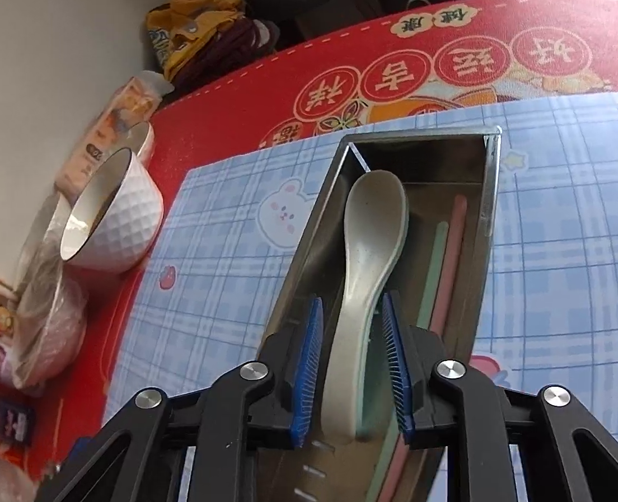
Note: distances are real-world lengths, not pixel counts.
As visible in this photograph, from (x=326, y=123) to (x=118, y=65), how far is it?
0.70m

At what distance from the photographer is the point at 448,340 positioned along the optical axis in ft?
0.51

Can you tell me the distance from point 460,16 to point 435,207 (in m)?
0.25

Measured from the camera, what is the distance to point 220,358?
9.01 inches

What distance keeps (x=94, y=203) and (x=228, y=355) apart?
0.31 metres

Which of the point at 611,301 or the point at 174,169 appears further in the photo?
the point at 174,169

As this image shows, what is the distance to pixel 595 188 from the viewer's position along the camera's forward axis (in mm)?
142

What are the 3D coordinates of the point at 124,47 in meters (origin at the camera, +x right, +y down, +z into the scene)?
(-0.483, -0.490, 0.669)

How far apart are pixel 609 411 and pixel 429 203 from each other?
0.508 feet

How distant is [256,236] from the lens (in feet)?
0.87

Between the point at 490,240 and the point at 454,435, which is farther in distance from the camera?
the point at 490,240

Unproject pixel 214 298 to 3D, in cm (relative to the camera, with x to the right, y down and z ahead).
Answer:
(-7.3, 3.7, 25.9)

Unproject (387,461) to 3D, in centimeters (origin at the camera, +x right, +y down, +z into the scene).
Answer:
(3.4, 10.3, 14.1)

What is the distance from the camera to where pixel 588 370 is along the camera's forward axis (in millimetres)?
111

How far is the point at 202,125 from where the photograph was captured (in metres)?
0.44

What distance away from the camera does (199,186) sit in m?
0.35

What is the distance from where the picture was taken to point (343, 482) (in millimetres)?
148

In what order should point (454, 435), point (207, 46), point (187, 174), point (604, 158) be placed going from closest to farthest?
point (454, 435) → point (604, 158) → point (187, 174) → point (207, 46)

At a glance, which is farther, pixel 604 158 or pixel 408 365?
pixel 604 158

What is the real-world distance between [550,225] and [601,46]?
7.51 inches

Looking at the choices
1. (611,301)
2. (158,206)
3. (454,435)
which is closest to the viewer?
(454,435)

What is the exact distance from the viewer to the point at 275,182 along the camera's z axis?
286mm
